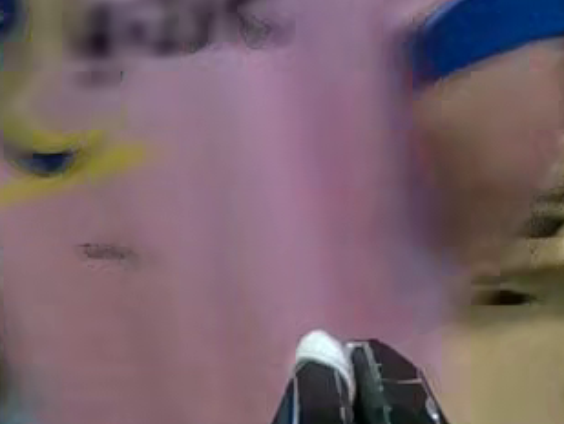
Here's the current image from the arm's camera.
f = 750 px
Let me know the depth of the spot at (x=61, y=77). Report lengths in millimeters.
375 mm
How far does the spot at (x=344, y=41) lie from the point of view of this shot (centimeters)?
34.7 cm
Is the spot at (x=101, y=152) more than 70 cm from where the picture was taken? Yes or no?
no
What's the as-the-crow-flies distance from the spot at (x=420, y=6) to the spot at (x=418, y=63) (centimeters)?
2.4 cm
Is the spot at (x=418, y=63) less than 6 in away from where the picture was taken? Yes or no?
no
